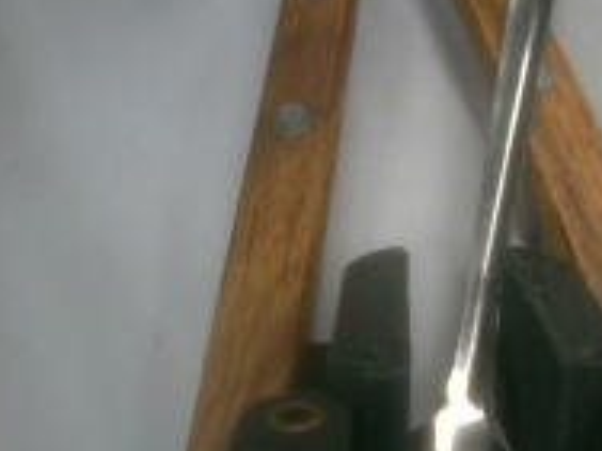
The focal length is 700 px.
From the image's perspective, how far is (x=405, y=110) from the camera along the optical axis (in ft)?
0.44

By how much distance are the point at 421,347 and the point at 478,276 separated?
0.01m

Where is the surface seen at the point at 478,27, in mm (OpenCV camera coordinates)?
(32, -36, 124)

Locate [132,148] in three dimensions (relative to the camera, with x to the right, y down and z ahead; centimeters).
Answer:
(-3.2, -1.5, 14.2)

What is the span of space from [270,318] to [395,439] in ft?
0.14

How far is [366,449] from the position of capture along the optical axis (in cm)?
7.1

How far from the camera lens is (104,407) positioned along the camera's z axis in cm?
12.1

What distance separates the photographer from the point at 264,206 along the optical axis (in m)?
0.12

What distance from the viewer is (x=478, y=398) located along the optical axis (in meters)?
0.08

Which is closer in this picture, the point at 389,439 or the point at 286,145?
the point at 389,439

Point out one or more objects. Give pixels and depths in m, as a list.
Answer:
- spoon (507, 113): 0.100 m

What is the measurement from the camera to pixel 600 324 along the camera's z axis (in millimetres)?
72

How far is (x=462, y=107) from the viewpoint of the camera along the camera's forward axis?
132 mm

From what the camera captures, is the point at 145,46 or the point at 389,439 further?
the point at 145,46

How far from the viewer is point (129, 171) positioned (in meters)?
0.14

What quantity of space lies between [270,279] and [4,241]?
2.27 inches

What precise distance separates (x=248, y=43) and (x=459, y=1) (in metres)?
0.04

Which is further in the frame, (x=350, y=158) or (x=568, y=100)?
(x=350, y=158)
